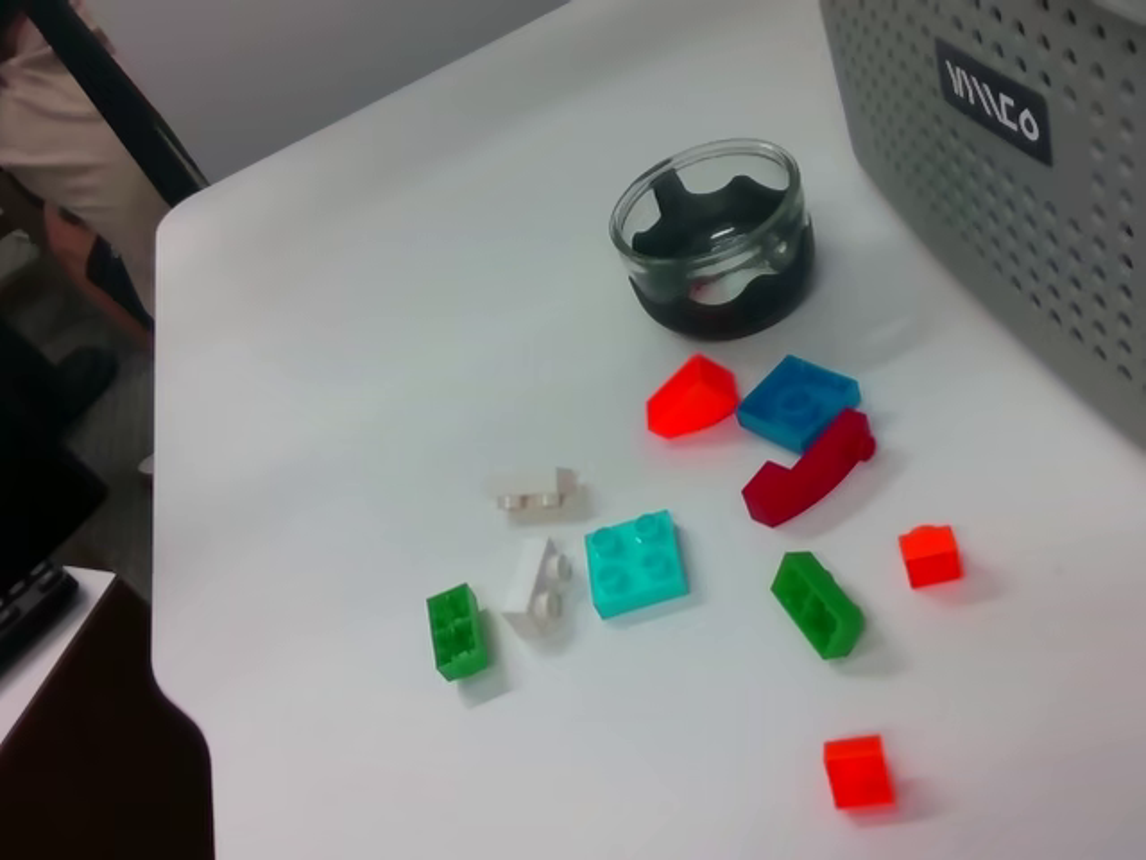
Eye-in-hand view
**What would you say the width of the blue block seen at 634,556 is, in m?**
0.032 metres

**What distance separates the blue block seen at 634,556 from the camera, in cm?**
37.4 centimetres

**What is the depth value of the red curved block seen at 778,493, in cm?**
36.5 centimetres

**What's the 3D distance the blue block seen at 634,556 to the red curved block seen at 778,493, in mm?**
53 millimetres

